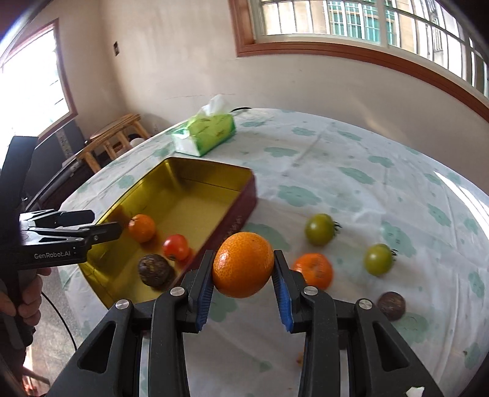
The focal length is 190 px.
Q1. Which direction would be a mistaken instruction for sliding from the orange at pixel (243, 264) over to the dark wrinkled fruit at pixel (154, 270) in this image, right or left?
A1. right

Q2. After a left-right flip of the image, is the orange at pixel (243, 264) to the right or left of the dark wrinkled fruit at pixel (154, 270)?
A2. left

